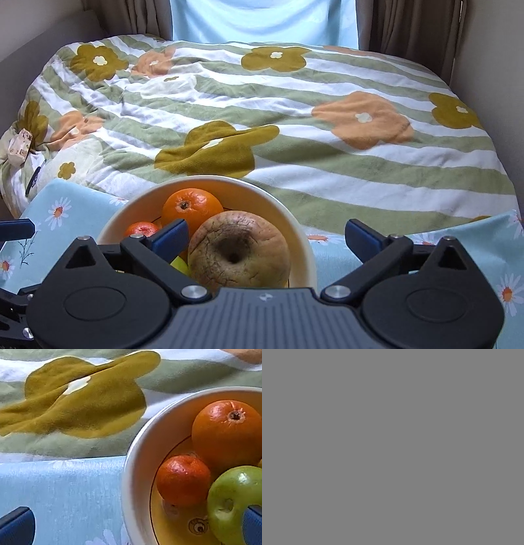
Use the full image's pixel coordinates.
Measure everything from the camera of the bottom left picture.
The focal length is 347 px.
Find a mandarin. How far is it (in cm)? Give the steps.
Location: (183, 479)
Edge pixels: (175, 506), (190, 455)
Size in the image = sqrt((190 - 175)**2 + (506 - 455)**2) = 53 px
Actual size ~ 3.5 cm
Depth = focal length * actual size / size in the image = 347 * 3.5 / 53 = 22.9 cm
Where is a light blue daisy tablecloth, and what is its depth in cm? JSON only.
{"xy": [51, 496], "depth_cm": 25.2}
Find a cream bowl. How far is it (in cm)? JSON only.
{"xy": [137, 463], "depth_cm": 23.2}
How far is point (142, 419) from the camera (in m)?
0.544
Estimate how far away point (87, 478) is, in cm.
26.3
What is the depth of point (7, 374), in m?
0.647
